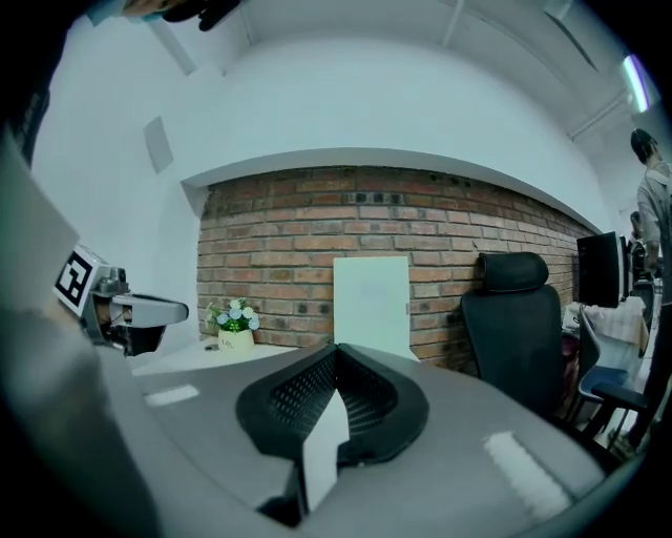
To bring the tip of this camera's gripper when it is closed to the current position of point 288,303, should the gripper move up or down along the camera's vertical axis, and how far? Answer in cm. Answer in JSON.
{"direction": "down", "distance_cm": 7.7}

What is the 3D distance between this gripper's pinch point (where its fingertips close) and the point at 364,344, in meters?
0.412

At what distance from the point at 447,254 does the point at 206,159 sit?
1007 millimetres

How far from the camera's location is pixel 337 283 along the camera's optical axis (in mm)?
479

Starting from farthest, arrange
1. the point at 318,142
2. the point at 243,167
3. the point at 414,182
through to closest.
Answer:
the point at 414,182 > the point at 243,167 > the point at 318,142

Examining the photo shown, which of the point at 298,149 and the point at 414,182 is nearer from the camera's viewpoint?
the point at 298,149

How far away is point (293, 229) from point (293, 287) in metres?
0.213

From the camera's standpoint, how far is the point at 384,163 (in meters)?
0.503

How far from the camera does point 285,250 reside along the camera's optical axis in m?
0.562

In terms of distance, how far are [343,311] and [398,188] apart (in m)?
0.502

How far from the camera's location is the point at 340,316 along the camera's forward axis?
1.551 feet

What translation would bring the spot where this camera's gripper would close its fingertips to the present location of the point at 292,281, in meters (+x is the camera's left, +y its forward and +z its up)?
(0.162, 0.445, 0.002)

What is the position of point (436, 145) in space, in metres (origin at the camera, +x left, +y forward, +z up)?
(-0.332, 0.415, 0.417)

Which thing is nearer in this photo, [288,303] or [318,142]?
[318,142]

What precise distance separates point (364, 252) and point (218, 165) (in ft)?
2.059

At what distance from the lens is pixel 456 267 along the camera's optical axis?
535 millimetres

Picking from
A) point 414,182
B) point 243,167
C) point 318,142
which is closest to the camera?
point 318,142

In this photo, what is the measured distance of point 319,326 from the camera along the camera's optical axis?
535 millimetres

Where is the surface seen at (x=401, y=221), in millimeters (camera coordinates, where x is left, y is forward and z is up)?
(-232, 558, 171)

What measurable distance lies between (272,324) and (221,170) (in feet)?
2.025

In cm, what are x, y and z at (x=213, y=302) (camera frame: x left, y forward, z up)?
(52.8, 55.5, -14.8)

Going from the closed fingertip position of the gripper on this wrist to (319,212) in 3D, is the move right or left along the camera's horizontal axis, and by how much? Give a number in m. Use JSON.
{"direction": "left", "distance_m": 0.067}

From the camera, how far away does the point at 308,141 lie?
42.4 cm

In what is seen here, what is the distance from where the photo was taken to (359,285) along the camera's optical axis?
18.74 inches

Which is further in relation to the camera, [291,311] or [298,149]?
[291,311]

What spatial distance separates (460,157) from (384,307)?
592 millimetres

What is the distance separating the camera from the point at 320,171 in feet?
1.894
